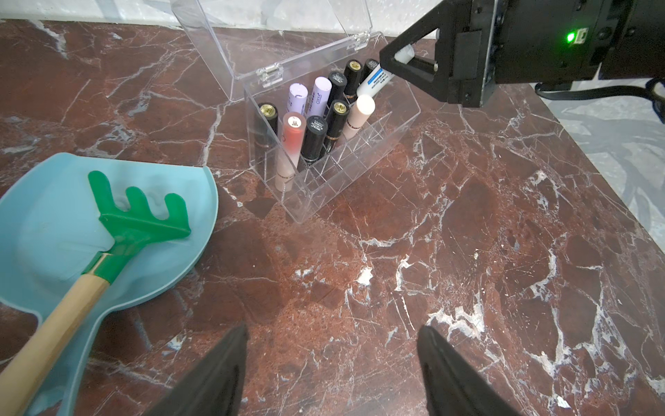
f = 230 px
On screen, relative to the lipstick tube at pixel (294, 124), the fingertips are lower.
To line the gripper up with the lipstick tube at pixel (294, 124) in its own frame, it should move 2.9 cm left and 5.9 cm up.
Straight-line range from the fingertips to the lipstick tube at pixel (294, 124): 14.5 cm.
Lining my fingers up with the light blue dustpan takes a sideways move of 22.0 cm left.
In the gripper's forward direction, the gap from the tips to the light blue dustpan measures 10.0 cm.
